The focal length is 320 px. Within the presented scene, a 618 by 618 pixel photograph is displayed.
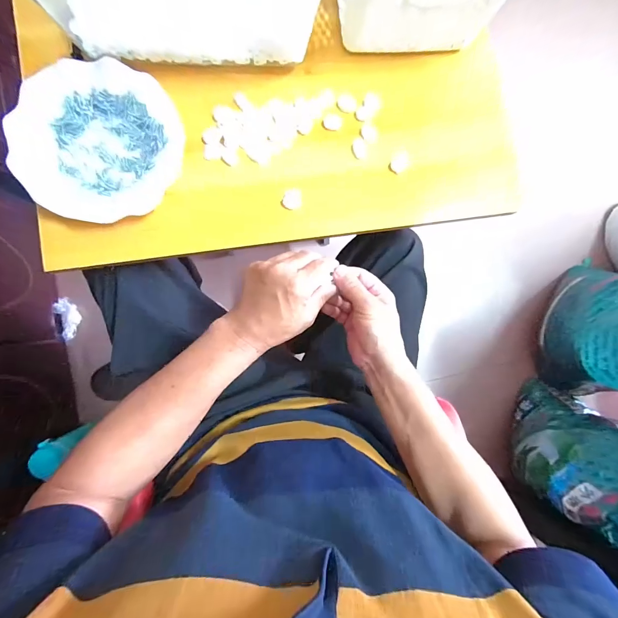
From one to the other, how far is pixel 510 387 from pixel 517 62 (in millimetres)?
1086

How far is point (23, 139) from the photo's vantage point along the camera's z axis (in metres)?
0.356

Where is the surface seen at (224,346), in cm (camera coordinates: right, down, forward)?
(-8.7, 3.8, 33.2)

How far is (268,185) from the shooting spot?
1.331ft

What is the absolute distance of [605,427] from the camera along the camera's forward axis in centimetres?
72.3

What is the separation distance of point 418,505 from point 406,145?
0.408m

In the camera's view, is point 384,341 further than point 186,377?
Yes

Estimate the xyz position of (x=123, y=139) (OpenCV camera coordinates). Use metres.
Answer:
(-0.220, -0.201, 0.383)

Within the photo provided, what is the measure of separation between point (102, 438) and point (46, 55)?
45.5 centimetres

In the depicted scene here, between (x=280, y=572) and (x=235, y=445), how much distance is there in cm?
17.0

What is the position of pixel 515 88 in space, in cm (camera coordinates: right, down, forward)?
(72.3, -77.4, 113.3)

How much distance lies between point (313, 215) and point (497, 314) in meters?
0.851

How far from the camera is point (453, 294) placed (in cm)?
106.8

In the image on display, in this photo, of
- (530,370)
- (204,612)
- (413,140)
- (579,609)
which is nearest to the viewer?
(204,612)

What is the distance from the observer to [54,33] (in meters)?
0.398

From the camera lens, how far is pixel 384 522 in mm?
256

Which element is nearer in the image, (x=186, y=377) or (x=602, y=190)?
(x=186, y=377)

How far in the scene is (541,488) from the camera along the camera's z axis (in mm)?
734

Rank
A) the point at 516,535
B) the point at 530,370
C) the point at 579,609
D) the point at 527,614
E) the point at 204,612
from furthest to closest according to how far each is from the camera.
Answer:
the point at 530,370
the point at 516,535
the point at 579,609
the point at 527,614
the point at 204,612

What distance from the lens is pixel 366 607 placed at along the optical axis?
0.626ft

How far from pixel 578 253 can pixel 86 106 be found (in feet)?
4.045

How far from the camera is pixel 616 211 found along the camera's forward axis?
96.2cm

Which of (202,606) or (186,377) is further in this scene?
(186,377)
